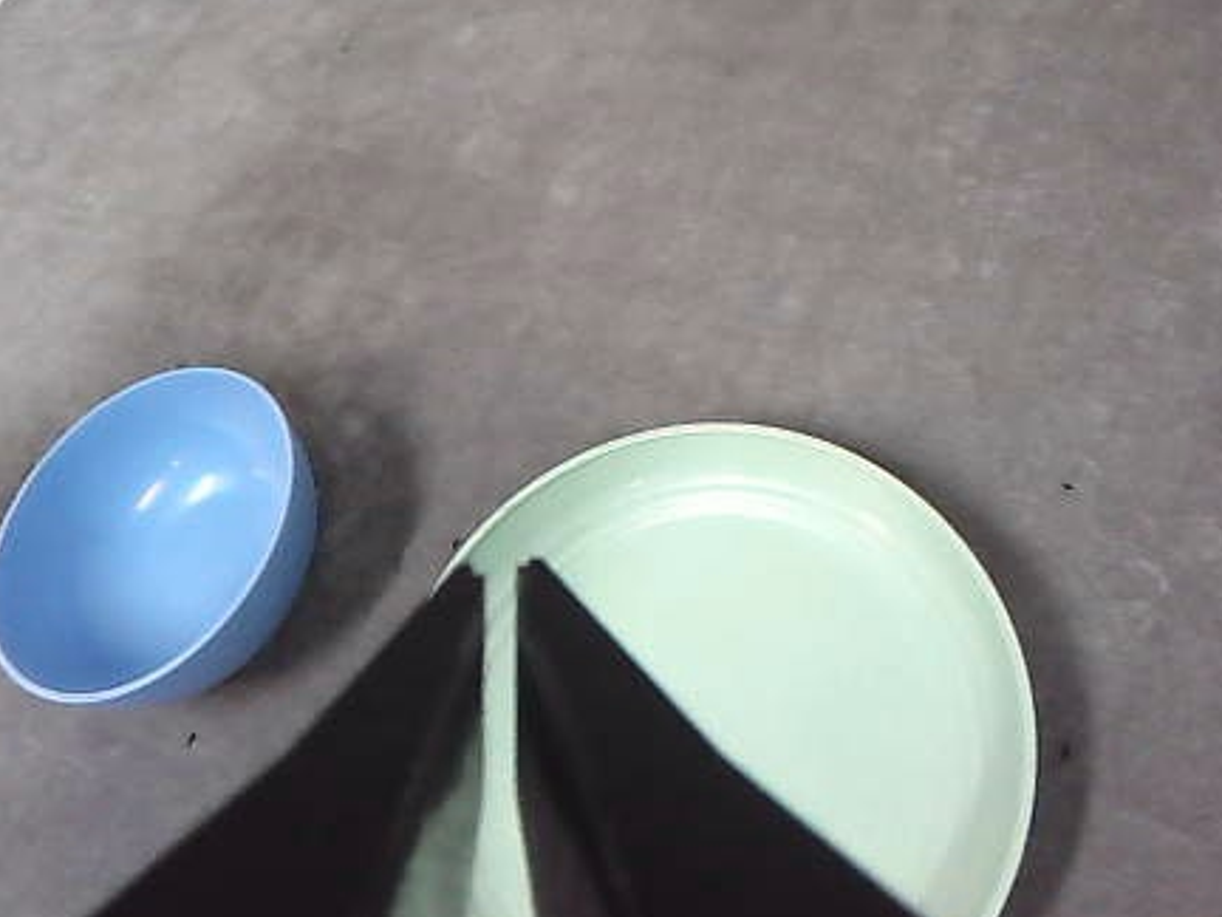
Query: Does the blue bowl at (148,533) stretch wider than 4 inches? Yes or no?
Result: yes
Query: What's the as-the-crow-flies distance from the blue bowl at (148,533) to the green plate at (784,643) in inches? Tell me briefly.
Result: It comes to 10.5 inches.
